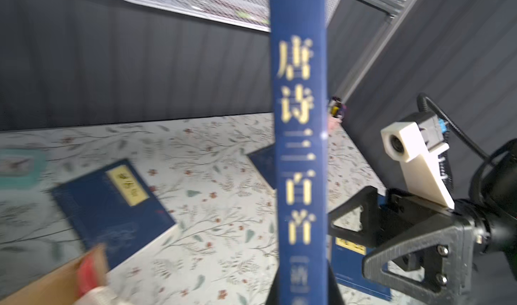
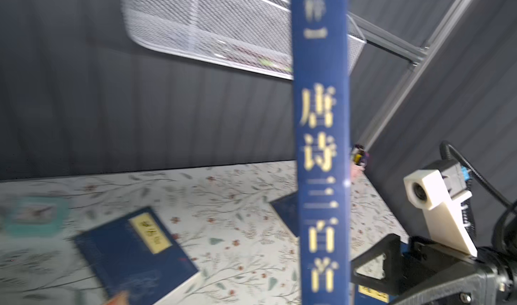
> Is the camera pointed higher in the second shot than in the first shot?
Yes
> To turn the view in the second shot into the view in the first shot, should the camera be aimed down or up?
Down
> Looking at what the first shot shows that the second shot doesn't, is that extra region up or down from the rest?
Down
